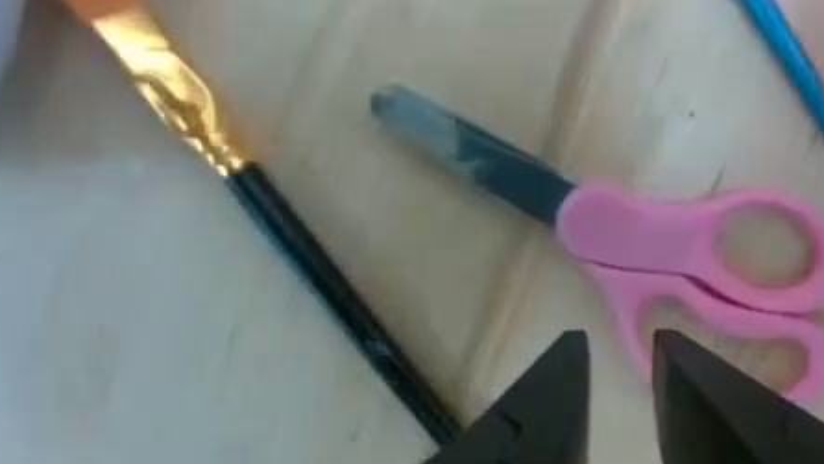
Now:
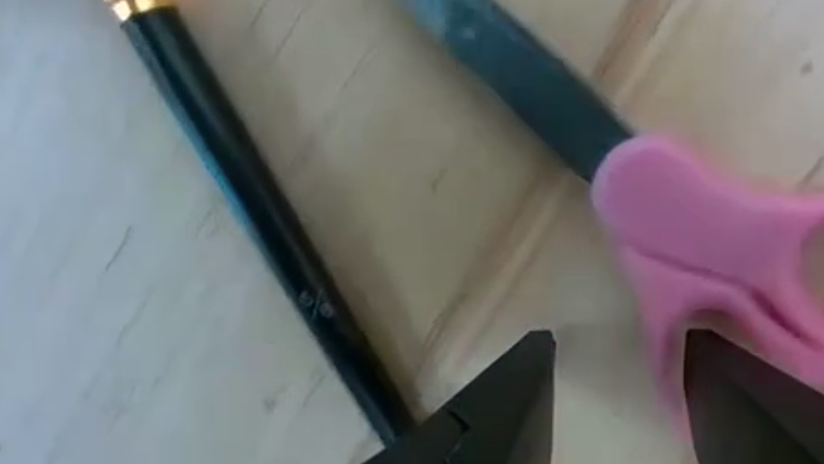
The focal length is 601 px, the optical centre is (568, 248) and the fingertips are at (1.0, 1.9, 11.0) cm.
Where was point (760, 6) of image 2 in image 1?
[648, 79]
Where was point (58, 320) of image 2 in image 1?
[193, 392]
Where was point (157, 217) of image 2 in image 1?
[256, 306]
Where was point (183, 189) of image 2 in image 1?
[271, 282]
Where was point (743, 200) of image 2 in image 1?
[665, 213]
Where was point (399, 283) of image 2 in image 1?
[434, 321]
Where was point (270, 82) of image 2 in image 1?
[322, 198]
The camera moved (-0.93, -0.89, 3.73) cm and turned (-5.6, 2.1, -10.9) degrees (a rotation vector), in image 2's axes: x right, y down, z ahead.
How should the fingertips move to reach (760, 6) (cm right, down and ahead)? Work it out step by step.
Same point in image 1: (648, 79)
Lens distortion: small
With the camera's turn undone = (648, 79) rotated by (5.6, -2.1, 10.9) degrees = (665, 32)
Disparity in x = 665 − 760 = -95 px
Pixels from centre = 665 − 568 = 97 px
Depth = (focal length × move right − pixels from centre × move ahead) ÷ disparity = (601 × (-0.93) − 97 × 3.73) ÷ (-95) = (-558.93 − 361.81) ÷ (-95) = -920.74 ÷ (-95) = 9.7 cm
Right of the camera = (x − centre x) × depth ÷ focal length = (760 − 568) × 9.7 ÷ 601 = 3.1 cm
Down from the camera = (y − centre y) × depth ÷ focal length = (6 − 248) × 9.7 ÷ 601 = -3.9 cm
Offset = (right, down, depth) − fingertips = (3.1, -3.9, 9.7) − (1.0, 1.9, 11.0) = (2.1, -5.8, -1.3) cm
Is that point where the fingertips would close? no
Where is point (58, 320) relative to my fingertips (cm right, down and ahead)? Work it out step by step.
Same point in image 1: (193, 392)
Lens distortion: small
With the camera's turn undone = (193, 392) rotated by (5.6, -2.1, 10.9) degrees = (151, 258)
Disparity in x = 151 − 58 = 93 px
Pixels from centre = 151 − 568 = -417 px
Depth = (focal length × move right − pixels from centre × move ahead) ÷ disparity = (601 × (-0.93) − (-417) × 3.73) ÷ 93 = (-558.93 − (-1555.41)) ÷ 93 = 996.48 ÷ 93 = 10.7 cm
Right of the camera = (x − centre x) × depth ÷ focal length = (58 − 568) × 10.7 ÷ 601 = -9.1 cm
Down from the camera = (y − centre y) × depth ÷ focal length = (320 − 248) × 10.7 ÷ 601 = 1.3 cm
Offset = (right, down, depth) − fingertips = (-9.1, 1.3, 10.7) − (1.0, 1.9, 11.0) = (-10.1, -0.6, -0.3) cm
Is that point where the fingertips would close? no
